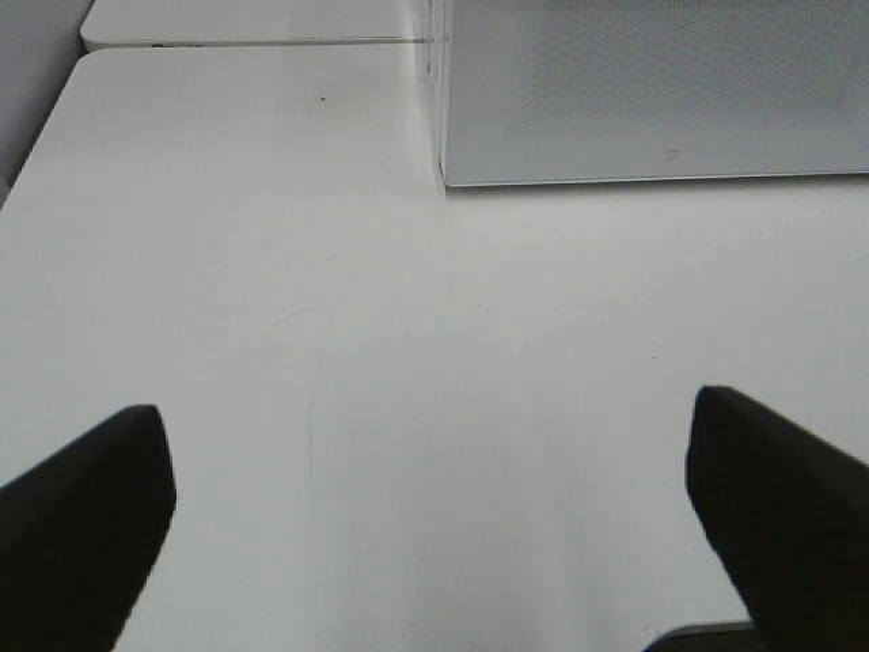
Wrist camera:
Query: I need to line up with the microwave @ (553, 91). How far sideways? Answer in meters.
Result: 0.092 to the right
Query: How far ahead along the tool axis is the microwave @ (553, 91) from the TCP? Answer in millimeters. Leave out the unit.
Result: 398
